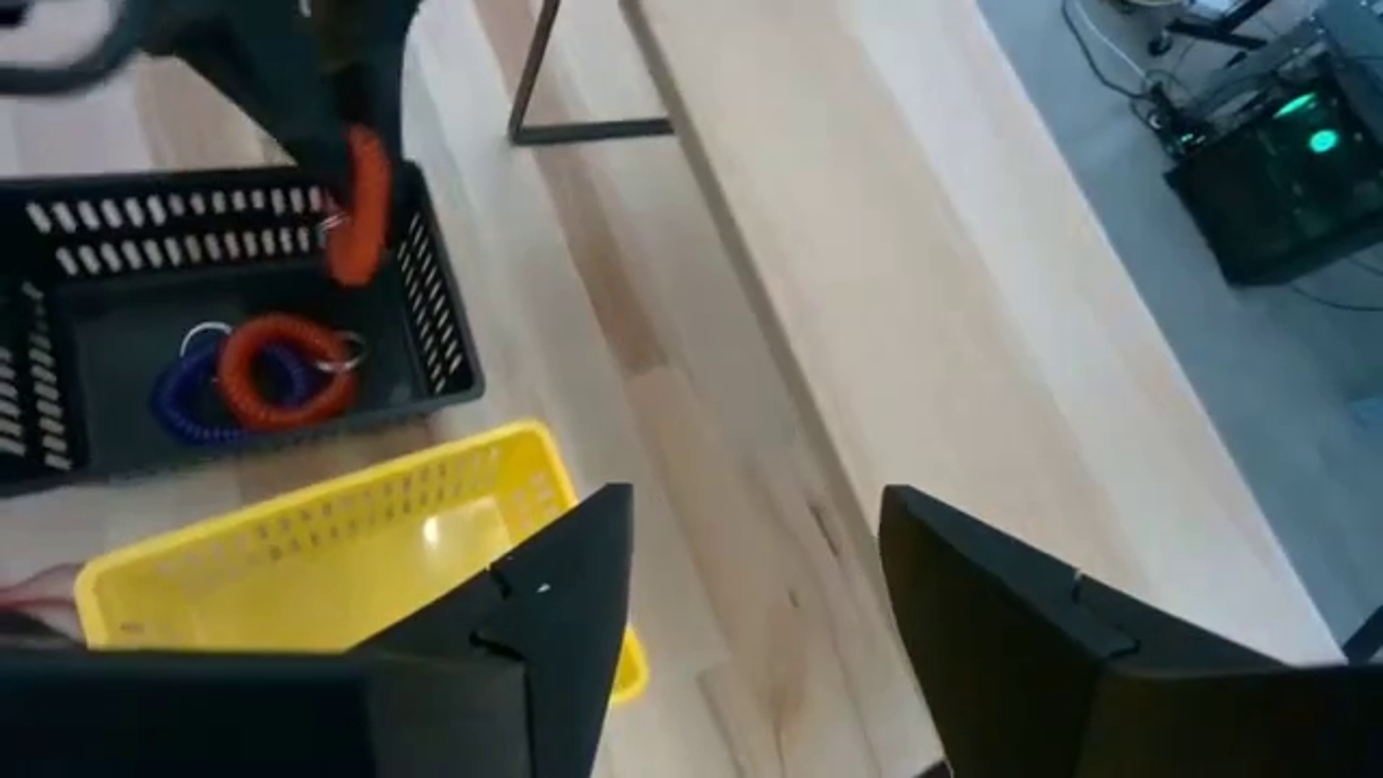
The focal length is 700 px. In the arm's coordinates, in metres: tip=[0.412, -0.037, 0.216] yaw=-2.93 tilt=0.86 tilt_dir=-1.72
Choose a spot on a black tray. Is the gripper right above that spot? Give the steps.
Black tray: pixel (160, 251)
Where the gripper would land: (518, 636)
Offset right in the picture ≈ -0.164 m
Offset up in the picture ≈ 0.143 m
Picture right, in the arm's axes = (cos(yaw), sin(yaw)) = (cos(-2.93), sin(-2.93)) = (-0.978, -0.210)
Picture up, in the arm's axes = (-sin(yaw), cos(yaw)) = (0.210, -0.978)
Move = offset right × picture right + offset up × picture up = -0.164 × (-0.978, -0.210) + 0.143 × (0.210, -0.978) = (0.190, -0.105) m
New position = tip + move = (0.412, -0.037) + (0.190, -0.105) = (0.602, -0.142) m
Length of the move = √(0.190² + (-0.105)²) = 0.217 m
Lined up (within 0.02 m)? 0.217 ≥ 0.02, so no
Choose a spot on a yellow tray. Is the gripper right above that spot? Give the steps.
Yellow tray: pixel (286, 575)
Where the gripper would land: (518, 636)
Offset right in the picture ≈ -0.093 m
Offset up in the picture ≈ 0.019 m
Picture right, in the arm's axes = (cos(yaw), sin(yaw)) = (cos(-2.93), sin(-2.93)) = (-0.978, -0.210)
Picture up, in the arm's axes = (-sin(yaw), cos(yaw)) = (0.210, -0.978)
Move = offset right × picture right + offset up × picture up = -0.093 × (-0.978, -0.210) + 0.019 × (0.210, -0.978) = (0.095, 0.001) m
New position = tip + move = (0.412, -0.037) + (0.095, 0.001) = (0.507, -0.036) m
Length of the move = √(0.095² + 0.001²) = 0.095 m
Lined up (within 0.02 m)? 0.095 ≥ 0.02, so no
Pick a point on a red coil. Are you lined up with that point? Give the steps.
Red coil: pixel (282, 327)
Where the gripper would land: (518, 636)
Offset right in the picture ≈ -0.114 m
Offset up in the picture ≈ 0.117 m
Picture right, in the arm's axes = (cos(yaw), sin(yaw)) = (cos(-2.93), sin(-2.93)) = (-0.978, -0.210)
Picture up, in the arm's axes = (-sin(yaw), cos(yaw)) = (0.210, -0.978)
Move = offset right × picture right + offset up × picture up = -0.114 × (-0.978, -0.210) + 0.117 × (0.210, -0.978) = (0.136, -0.090) m
New position = tip + move = (0.412, -0.037) + (0.136, -0.090) = (0.548, -0.127) m
Length of the move = √(0.136² + (-0.090)²) = 0.163 m
Lined up (within 0.02 m)? 0.163 ≥ 0.02, so no
